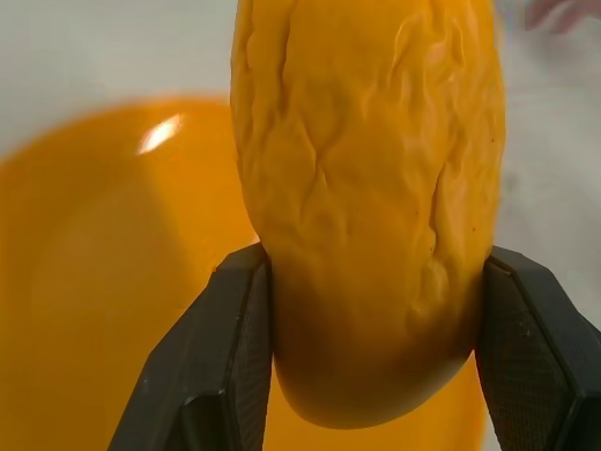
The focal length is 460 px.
The depth of the point at x=479, y=191 is 7.6 cm.
The depth of the point at x=422, y=398 is 8.5 cm.
The depth of the point at x=6, y=295 is 15.1 cm.
The depth of the point at x=546, y=421 is 6.2 cm.
The depth of the point at x=459, y=301 is 7.8 cm.
